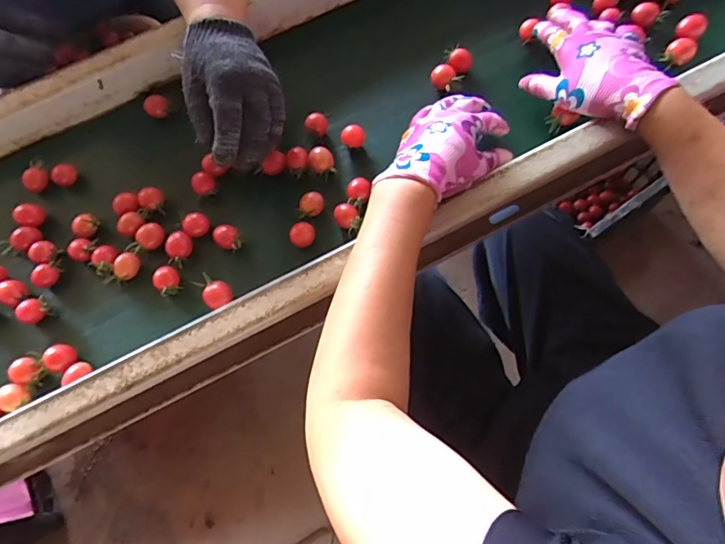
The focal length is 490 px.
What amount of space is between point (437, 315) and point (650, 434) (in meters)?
0.409

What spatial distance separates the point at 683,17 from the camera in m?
0.552

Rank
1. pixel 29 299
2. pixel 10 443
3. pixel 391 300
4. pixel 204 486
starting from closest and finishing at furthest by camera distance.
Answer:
pixel 391 300
pixel 10 443
pixel 29 299
pixel 204 486

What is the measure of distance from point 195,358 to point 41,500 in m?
0.778

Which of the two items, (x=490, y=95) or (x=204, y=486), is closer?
(x=490, y=95)

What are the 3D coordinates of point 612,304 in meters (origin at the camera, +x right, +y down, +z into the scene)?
(0.311, 0.040, 0.607)

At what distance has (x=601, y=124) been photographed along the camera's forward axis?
1.567 feet

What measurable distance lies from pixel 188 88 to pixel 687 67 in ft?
1.653

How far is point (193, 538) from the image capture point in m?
0.914

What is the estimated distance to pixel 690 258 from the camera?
0.986 m

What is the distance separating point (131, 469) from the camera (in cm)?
94.7

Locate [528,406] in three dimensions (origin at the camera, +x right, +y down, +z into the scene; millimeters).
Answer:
(203, 165, 596)

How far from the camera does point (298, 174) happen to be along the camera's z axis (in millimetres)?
528

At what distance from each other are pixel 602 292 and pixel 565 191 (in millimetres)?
159

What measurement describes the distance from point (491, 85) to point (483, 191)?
0.162 m

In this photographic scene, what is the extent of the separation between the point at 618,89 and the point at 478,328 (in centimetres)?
33.7

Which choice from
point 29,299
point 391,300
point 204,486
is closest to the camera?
point 391,300

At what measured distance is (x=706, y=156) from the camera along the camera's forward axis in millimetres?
418

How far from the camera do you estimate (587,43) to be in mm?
478

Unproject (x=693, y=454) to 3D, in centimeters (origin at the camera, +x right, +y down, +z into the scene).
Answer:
(15.8, 8.7, 23.3)

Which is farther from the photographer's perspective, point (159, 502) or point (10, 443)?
point (159, 502)

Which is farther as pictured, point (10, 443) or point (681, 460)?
point (10, 443)

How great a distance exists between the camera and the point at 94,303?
1.743 ft
